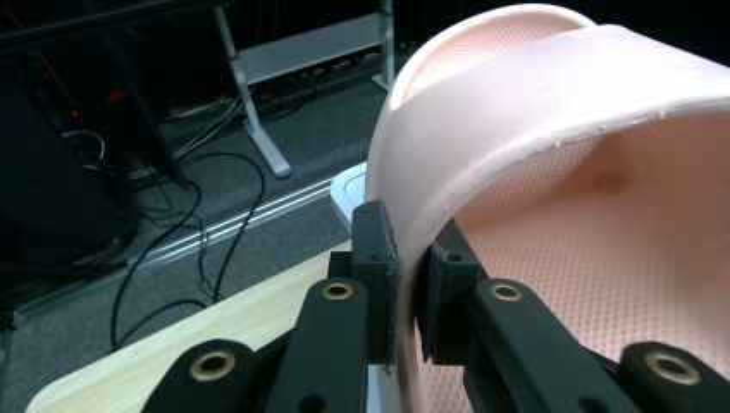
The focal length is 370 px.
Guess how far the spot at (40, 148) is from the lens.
3.4 feet
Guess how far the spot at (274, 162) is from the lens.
5.2 feet
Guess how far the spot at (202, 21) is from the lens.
5.9 feet
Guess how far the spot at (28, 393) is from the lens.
3.4 feet
